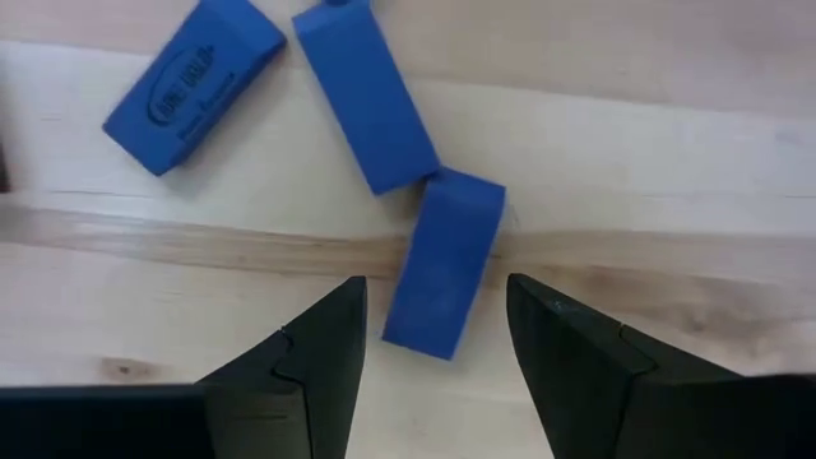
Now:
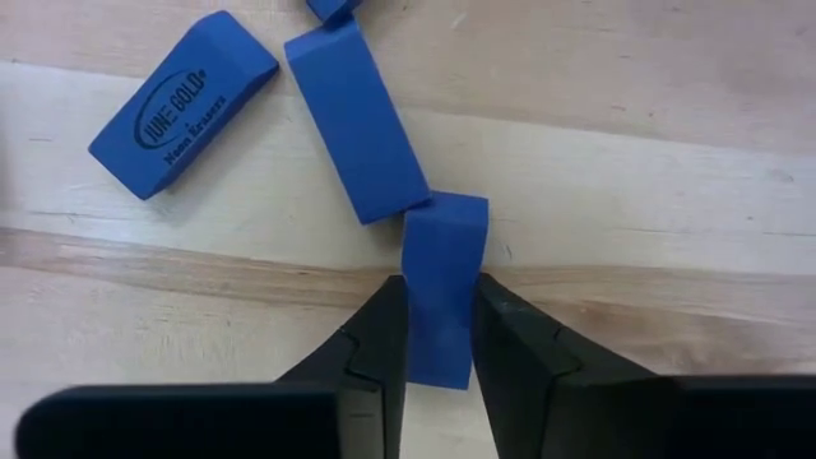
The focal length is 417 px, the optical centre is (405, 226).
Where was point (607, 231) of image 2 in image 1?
[612, 197]
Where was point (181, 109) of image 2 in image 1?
[192, 85]
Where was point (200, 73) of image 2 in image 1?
[209, 49]
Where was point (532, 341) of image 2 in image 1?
on the gripper
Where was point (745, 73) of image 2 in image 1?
[751, 36]
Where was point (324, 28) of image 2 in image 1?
[333, 2]
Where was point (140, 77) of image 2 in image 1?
[150, 54]
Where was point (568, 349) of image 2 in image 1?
on the gripper
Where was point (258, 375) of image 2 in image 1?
hidden
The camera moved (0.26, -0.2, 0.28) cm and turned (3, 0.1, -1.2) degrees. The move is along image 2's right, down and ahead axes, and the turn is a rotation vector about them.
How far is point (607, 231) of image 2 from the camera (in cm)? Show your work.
Same point in image 1: (612, 197)
Lens distortion: small
With the camera's turn undone = (612, 197) rotated by (-3, -0.1, 1.2) degrees = (611, 223)
Disparity in y = 223 - 231 = -8 px, too small to triangulate
Estimated depth: about 11.0 cm
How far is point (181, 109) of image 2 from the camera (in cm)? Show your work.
Same point in image 1: (192, 85)
Lens distortion: small
With the camera's turn undone = (192, 85) rotated by (-3, -0.1, 1.2) degrees = (197, 104)
Disparity in x = 197 - 181 = 16 px
Pixels from centre = 197 - 405 = -208 px
Depth = (focal length * move right - pixels from centre * move ahead) / disparity = (417 * 0.26 - (-208) * 0.28) / 16 = (108.42 - (-58.24)) / 16 = 166.66 / 16 = 10.4 cm
